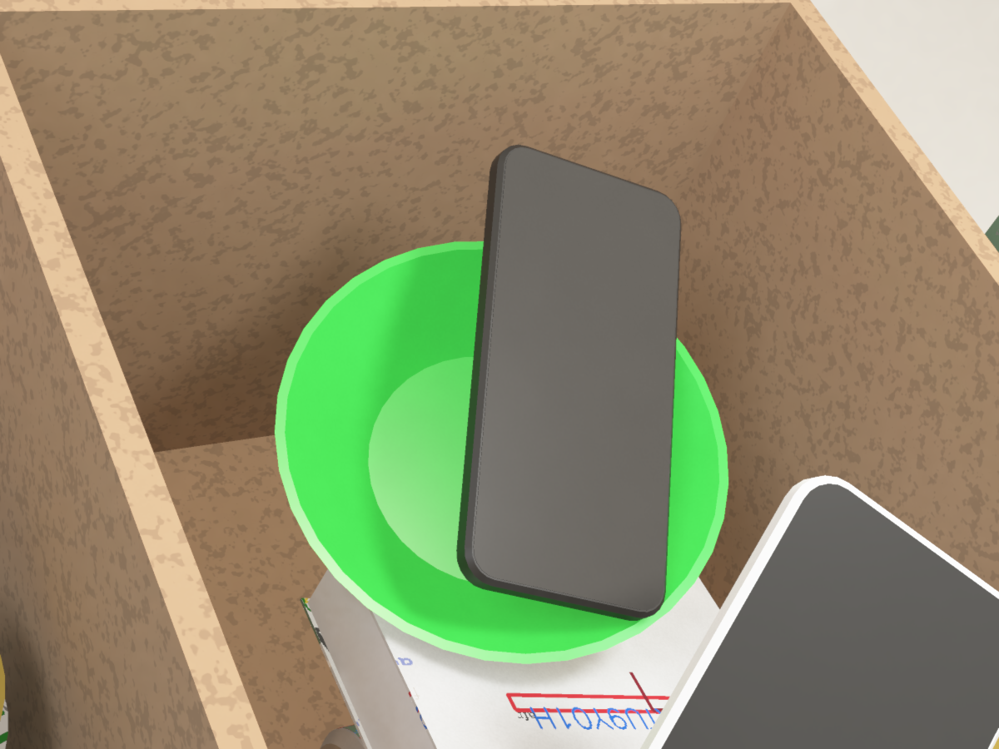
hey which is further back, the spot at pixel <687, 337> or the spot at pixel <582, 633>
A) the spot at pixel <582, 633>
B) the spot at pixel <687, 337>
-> B)
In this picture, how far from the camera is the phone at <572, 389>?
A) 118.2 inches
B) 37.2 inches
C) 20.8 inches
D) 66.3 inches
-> C)
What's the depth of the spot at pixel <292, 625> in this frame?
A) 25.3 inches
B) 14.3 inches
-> A)
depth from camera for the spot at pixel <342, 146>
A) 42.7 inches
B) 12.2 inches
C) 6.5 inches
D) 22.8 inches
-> D)
